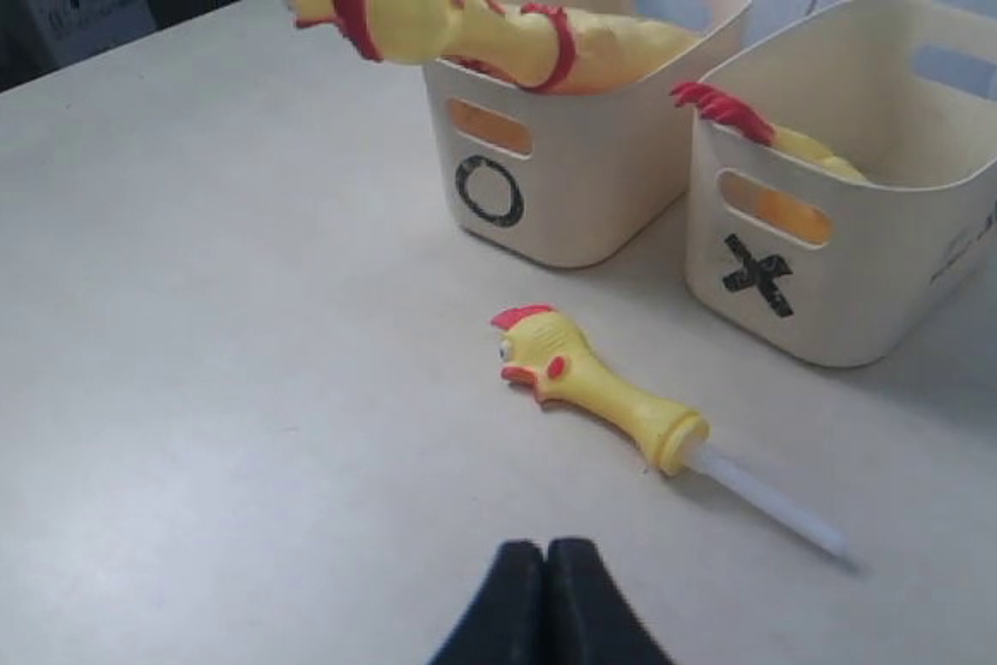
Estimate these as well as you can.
Tell me how far the end effector's fingertips are from the long rubber chicken at pixel (x=538, y=47). No need to be exact.
43 centimeters.

